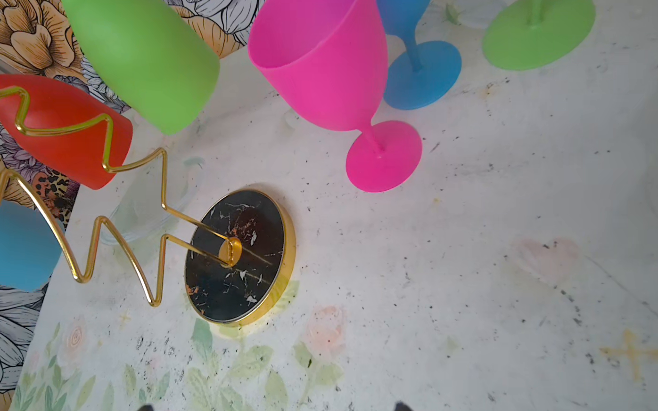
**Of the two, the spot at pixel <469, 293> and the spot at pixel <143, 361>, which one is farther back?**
spot at pixel <143, 361>

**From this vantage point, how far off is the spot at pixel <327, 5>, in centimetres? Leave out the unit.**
25.0

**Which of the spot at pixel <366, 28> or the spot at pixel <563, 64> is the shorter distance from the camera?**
spot at pixel <366, 28>

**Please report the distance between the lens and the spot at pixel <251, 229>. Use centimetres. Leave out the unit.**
35.3

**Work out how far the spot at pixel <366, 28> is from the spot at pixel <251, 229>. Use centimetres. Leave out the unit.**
22.3

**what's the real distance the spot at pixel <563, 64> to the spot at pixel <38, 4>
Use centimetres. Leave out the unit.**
73.1

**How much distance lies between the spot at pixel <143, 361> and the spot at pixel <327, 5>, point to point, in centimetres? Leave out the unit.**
43.1

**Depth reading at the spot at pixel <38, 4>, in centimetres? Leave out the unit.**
49.3

